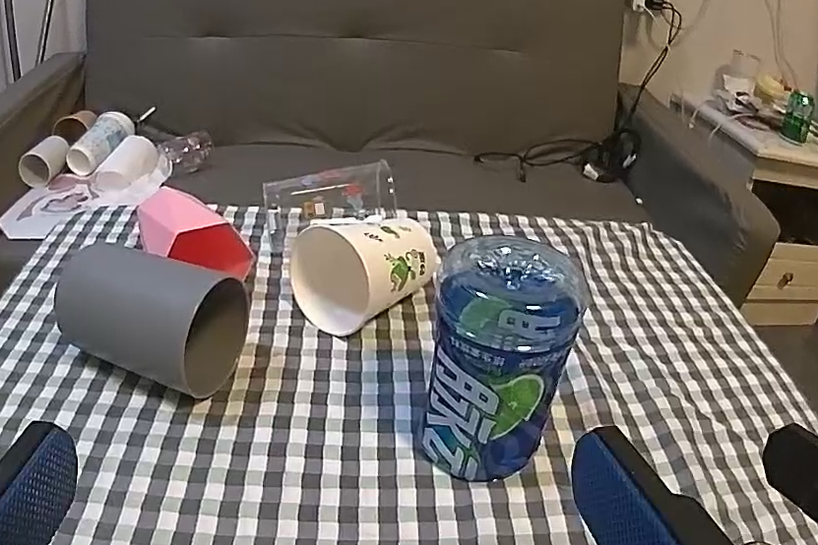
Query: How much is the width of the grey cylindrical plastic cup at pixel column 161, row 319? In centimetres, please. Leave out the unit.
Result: 6.6
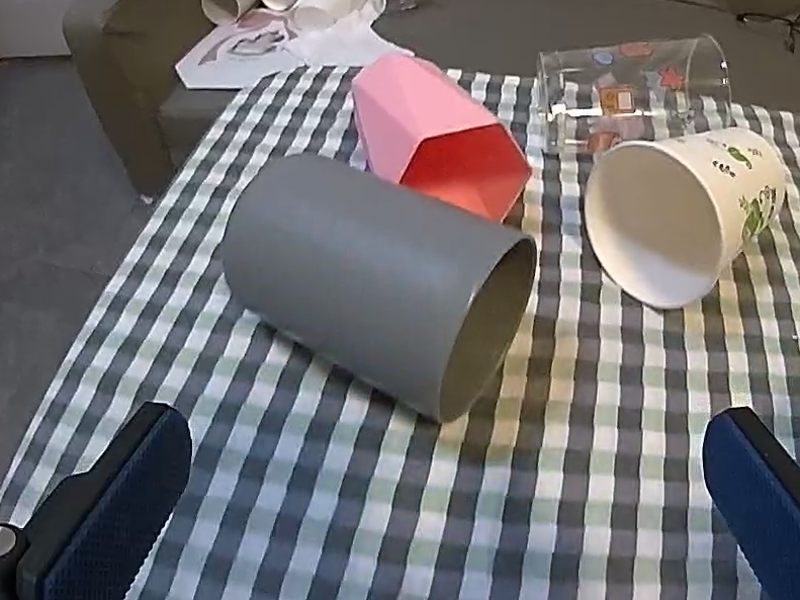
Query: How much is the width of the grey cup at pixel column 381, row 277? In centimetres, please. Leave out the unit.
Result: 6.4
